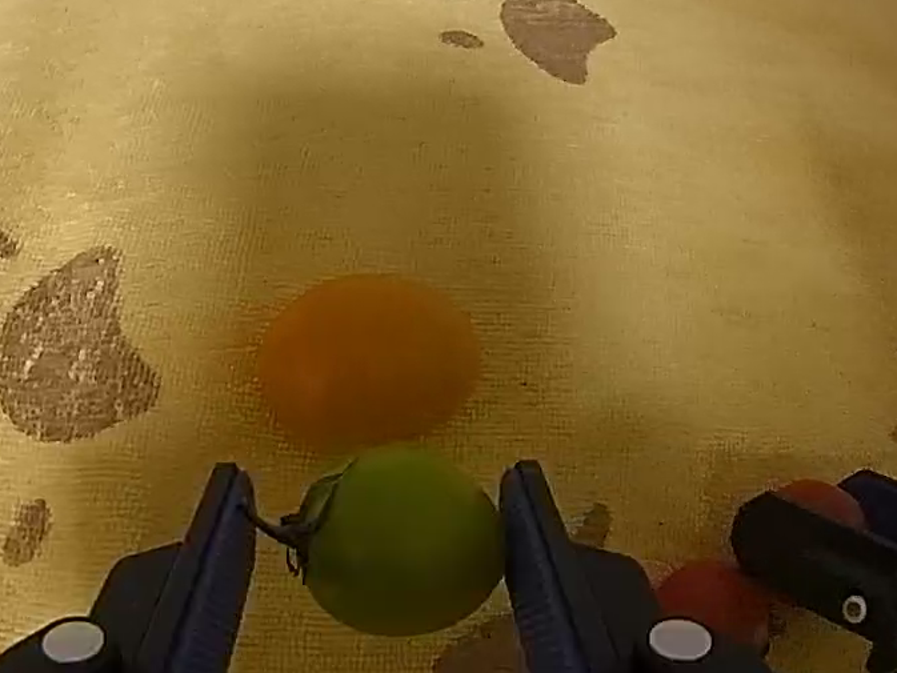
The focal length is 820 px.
Suppose the green tomato located at (403, 560) and the orange located at (367, 360) were aligned directly in front of the lens, one behind the other. Which would be hidden, the orange located at (367, 360) or the green tomato located at (403, 560)?
=> The orange
A rangefinder aimed at the green tomato located at (403, 560) accidentally measured the orange located at (367, 360) instead. Is the resulting reading for the green tomato located at (403, 560) too low or too high?
=> Too high
